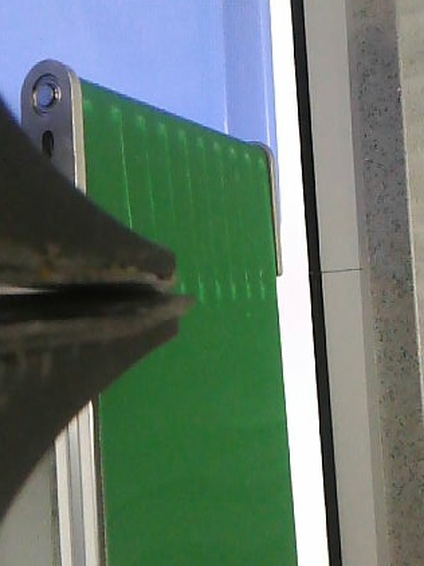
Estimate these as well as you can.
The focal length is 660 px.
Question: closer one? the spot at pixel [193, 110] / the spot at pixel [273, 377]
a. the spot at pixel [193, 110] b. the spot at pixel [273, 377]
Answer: b

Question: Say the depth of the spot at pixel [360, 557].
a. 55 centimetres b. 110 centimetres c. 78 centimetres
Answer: a

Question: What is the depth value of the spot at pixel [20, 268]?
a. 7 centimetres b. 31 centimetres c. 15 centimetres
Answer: a

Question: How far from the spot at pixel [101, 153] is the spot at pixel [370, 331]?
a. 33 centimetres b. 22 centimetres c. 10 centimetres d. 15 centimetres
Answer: a

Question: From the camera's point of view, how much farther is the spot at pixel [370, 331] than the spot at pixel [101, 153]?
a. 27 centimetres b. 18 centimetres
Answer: a

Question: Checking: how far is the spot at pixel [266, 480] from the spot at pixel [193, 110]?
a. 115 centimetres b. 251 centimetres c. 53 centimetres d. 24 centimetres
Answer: d

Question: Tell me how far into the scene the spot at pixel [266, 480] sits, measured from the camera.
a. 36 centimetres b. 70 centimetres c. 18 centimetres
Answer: a

